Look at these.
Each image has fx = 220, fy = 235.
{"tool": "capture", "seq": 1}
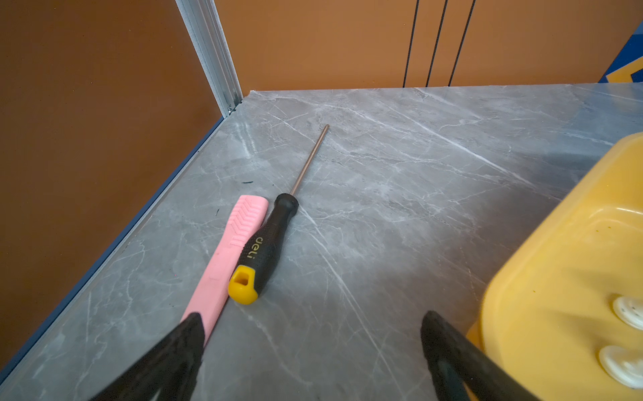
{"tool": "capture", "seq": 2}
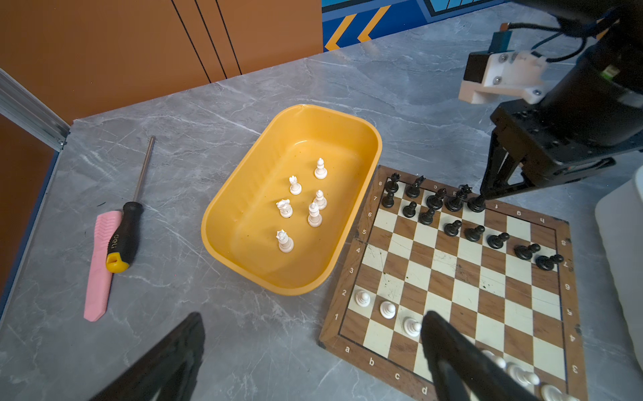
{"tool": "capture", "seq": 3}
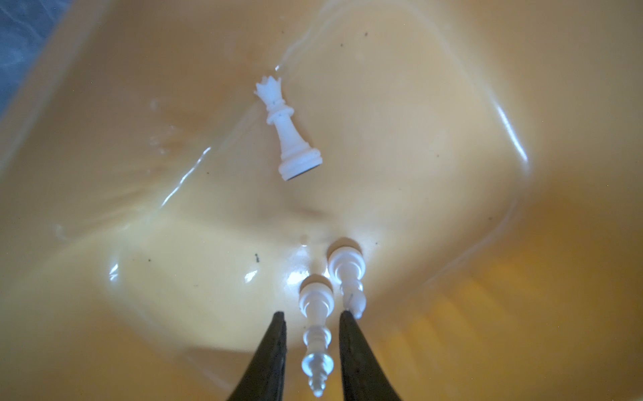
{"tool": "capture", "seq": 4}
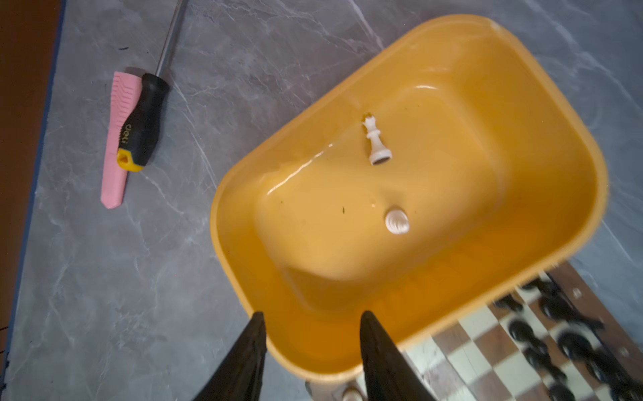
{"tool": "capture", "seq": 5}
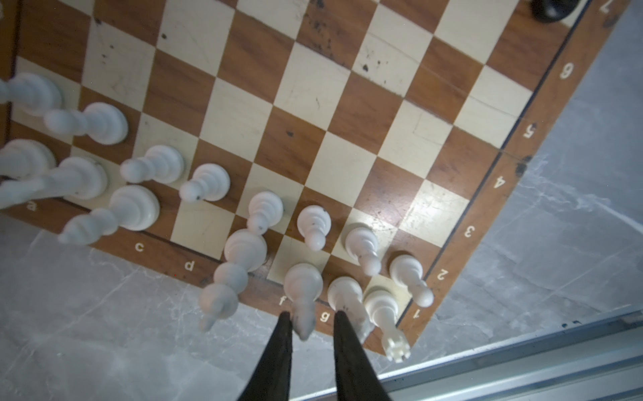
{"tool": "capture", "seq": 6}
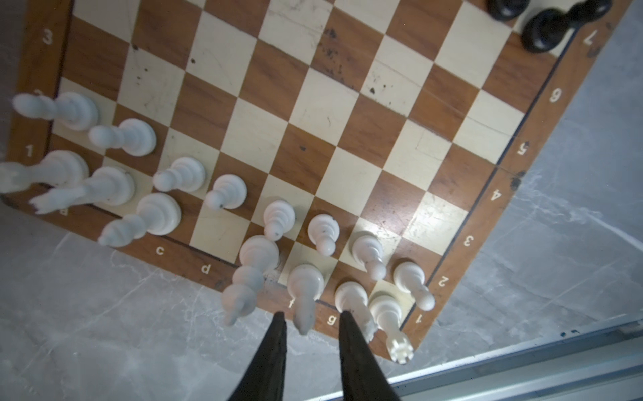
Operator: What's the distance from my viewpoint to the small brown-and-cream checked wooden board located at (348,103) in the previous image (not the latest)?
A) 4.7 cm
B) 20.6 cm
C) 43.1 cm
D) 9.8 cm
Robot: D)
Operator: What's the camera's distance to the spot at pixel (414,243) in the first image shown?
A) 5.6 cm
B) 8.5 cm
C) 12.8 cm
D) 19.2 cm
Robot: D)
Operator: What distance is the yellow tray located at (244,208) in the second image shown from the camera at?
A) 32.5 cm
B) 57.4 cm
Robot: A)
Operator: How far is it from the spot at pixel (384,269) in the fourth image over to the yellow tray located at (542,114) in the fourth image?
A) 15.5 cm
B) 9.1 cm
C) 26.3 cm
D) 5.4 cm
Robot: A)
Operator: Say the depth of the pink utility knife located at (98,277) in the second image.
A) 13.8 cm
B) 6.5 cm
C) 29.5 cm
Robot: C)
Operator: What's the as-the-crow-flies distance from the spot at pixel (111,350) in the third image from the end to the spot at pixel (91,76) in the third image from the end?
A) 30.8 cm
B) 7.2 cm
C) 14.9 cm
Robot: A)
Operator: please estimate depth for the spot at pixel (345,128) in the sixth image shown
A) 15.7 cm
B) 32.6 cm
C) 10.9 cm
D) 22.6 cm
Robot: C)
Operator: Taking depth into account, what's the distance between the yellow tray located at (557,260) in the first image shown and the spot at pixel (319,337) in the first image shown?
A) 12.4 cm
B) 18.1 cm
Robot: B)
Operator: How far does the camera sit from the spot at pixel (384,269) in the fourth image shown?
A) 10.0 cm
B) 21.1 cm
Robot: B)
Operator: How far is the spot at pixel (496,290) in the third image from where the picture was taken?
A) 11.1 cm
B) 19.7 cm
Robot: A)
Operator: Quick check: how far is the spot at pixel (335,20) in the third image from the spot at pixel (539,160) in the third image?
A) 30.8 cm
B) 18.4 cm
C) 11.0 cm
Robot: C)
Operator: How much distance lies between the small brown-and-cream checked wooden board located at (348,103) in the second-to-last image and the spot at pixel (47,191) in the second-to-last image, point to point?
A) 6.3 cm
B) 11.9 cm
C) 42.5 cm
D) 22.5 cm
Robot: B)
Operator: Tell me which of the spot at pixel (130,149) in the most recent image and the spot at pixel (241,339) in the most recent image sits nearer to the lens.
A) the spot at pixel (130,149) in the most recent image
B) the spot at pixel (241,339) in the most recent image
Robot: A)
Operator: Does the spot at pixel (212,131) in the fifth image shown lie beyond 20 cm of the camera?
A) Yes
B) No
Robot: B)
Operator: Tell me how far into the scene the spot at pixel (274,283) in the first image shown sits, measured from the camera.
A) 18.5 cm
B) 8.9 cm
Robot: A)
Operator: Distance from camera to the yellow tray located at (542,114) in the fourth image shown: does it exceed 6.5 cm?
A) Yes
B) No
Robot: A)
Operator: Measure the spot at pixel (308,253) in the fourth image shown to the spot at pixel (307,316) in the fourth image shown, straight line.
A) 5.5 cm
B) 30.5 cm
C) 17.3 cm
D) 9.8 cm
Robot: A)
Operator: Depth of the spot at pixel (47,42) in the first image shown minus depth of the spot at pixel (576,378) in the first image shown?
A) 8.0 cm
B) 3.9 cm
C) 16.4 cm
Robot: A)
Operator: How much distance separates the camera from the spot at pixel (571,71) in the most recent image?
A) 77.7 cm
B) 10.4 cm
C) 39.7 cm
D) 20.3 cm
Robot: B)
